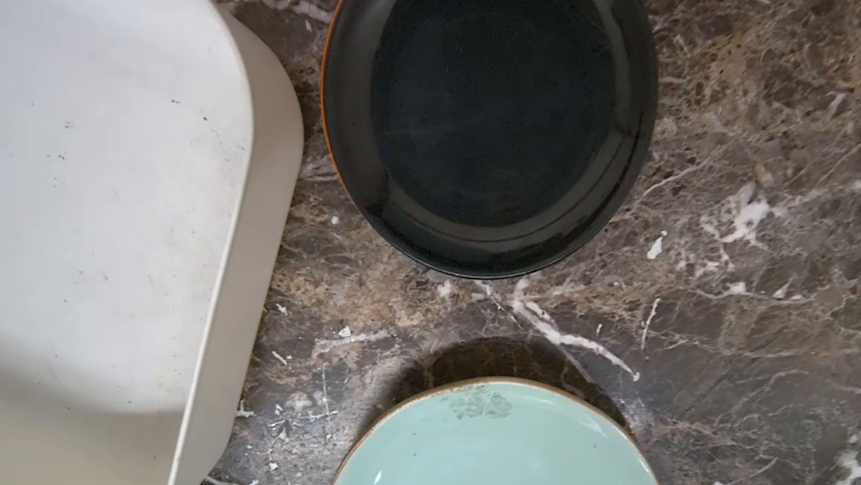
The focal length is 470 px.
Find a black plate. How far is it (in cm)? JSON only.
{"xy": [492, 87], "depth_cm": 22.9}
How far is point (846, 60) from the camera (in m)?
0.22
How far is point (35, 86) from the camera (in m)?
0.24
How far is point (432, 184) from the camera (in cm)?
24.0
